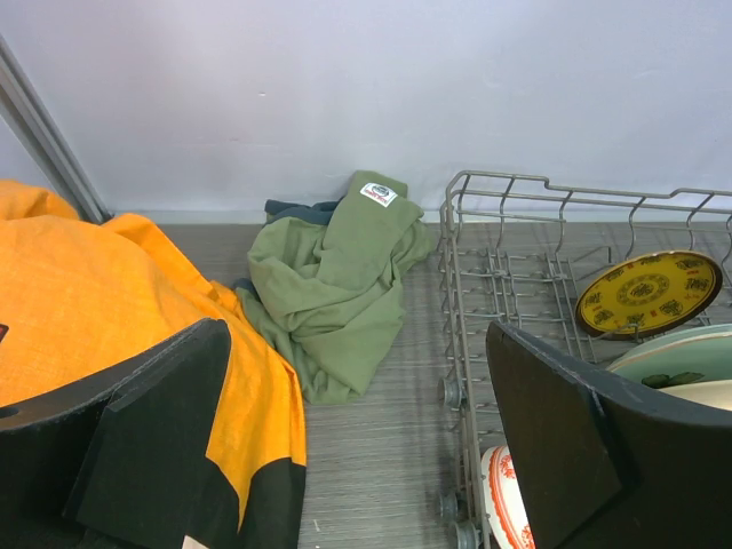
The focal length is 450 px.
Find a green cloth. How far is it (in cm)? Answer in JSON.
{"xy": [324, 305], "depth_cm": 47.2}
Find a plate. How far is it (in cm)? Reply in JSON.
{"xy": [652, 292], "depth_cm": 51.0}
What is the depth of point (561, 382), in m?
0.095
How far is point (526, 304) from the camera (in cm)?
56.9
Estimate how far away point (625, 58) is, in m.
0.486
